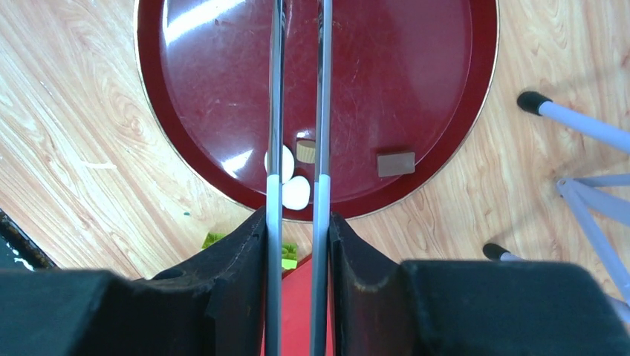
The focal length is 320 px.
In terms of the image's left and right, which way does the loose chocolate at (296, 191) go to reach the glossy dark red plate at (416, 74)? -> right
Direction in the image for moving the loose chocolate at (296, 191) to the glossy dark red plate at (416, 74)? Answer up or down. -> up
